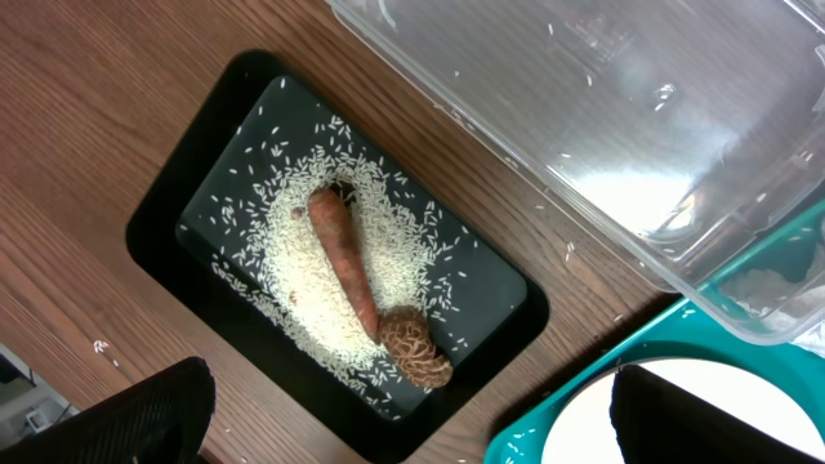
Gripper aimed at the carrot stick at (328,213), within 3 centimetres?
no

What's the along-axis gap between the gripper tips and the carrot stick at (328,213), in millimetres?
201 millimetres

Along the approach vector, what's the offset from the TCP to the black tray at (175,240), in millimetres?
237 millimetres

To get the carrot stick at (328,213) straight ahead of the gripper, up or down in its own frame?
down

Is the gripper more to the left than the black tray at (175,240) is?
no

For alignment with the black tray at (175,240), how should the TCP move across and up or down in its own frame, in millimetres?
197 millimetres to the left and 85 millimetres down

